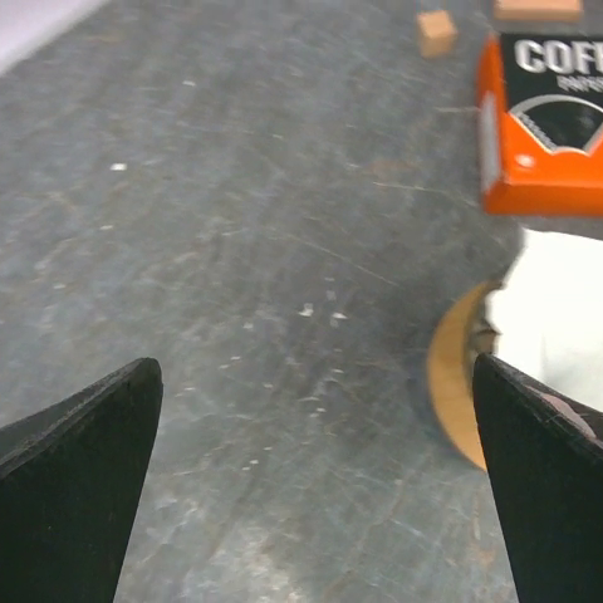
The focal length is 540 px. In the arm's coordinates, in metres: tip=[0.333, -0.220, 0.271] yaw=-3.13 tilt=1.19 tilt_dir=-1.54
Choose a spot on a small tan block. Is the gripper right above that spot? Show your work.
Small tan block: at (432, 50)
Going straight down, the gripper lands at: (331, 437)
Offset right in the image ≈ 0.092 m
Offset up in the image ≈ 0.327 m
Image right, in the arm's axes = (cos(yaw), sin(yaw)) = (cos(-3.13), sin(-3.13)) = (-1.000, -0.012)
Image up, in the arm's axes = (-sin(yaw), cos(yaw)) = (0.012, -1.000)
Move = offset right × image right + offset up × image up = 0.092 × (-1.000, -0.012) + 0.327 × (0.012, -1.000) = (-0.088, -0.328) m
Target = tip + move = (0.333, -0.220) + (-0.088, -0.328) = (0.245, -0.548) m
Distance to move = √((-0.088)² + (-0.328)²) = 0.340 m
Lined up (within 0.02 m)? 0.340 ≥ 0.02, so no
